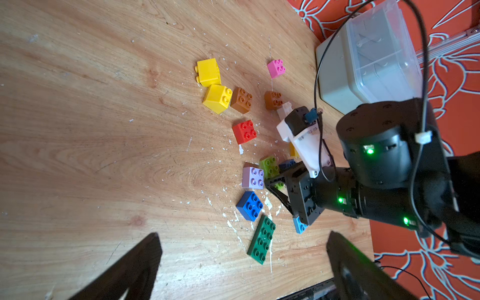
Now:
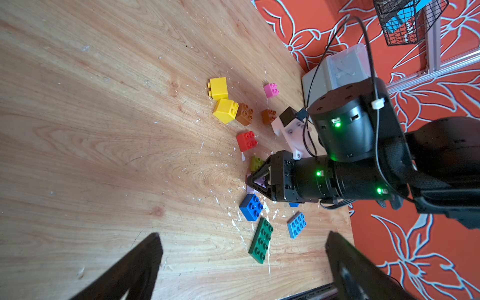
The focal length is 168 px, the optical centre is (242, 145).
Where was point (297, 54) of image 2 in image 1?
[311, 20]
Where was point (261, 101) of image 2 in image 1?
[263, 82]
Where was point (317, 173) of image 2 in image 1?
moved
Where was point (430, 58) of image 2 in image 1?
out of view
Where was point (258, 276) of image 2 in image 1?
[257, 277]
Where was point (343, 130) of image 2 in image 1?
moved
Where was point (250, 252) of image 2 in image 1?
[248, 253]
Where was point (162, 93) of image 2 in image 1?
[138, 84]
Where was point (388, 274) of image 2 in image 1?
[406, 264]
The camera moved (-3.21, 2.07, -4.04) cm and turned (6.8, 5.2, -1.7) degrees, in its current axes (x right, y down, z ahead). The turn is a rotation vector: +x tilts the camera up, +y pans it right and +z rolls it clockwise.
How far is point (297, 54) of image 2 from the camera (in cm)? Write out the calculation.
In image 1: (311, 20)
Lens distortion: small, but non-square pixels can throw off triangulation
Estimated depth ≈ 68.5 cm
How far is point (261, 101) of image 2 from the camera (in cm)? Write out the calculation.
In image 1: (263, 82)
Lens distortion: small
Corrected for the turn = (263, 82) rotated by (-6.8, -5.2, 1.7) degrees = (249, 105)
Parallax in x = 249 − 261 = -12 px
Pixels from centre = 249 − 242 = 7 px
Depth = (focal length × move right − pixels from centre × move ahead) / parallax = (168 × (-3.21) − 7 × (-4.04)) / (-12) = (-539.28 − (-28.28)) / (-12) = -511 / (-12) = 42.6 cm
